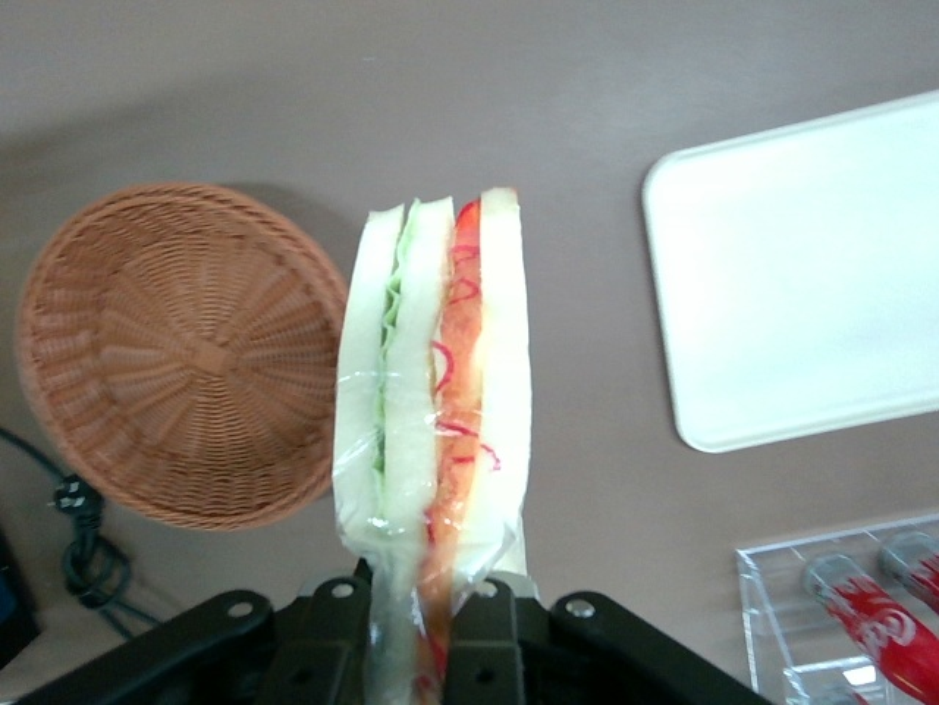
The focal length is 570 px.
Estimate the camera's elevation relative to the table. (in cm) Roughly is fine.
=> 49 centimetres
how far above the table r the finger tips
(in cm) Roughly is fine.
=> 35 centimetres
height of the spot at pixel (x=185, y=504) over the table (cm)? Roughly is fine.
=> 5 centimetres
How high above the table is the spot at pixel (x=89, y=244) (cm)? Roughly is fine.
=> 4 centimetres
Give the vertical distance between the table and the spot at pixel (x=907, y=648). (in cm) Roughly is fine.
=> 11 centimetres
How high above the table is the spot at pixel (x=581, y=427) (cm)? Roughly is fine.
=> 0 centimetres
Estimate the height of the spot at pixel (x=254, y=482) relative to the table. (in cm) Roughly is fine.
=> 3 centimetres
